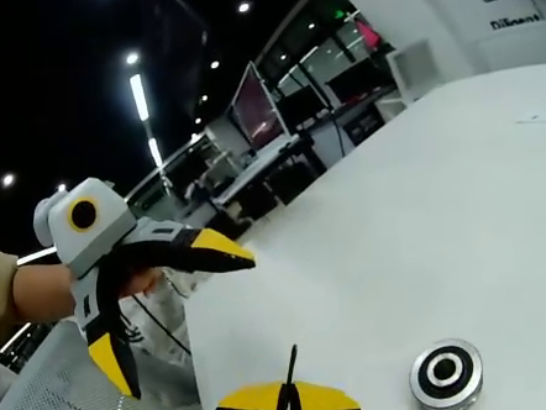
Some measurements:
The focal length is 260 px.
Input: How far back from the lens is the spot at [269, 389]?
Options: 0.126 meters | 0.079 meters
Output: 0.079 meters
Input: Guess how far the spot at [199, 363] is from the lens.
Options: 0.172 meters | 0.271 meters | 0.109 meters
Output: 0.271 meters
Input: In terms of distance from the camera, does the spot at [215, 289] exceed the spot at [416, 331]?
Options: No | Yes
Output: Yes
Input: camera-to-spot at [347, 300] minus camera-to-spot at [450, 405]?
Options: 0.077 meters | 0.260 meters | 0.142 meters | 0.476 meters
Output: 0.142 meters
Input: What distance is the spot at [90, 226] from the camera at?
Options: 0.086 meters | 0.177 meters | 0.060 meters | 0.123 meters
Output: 0.177 meters
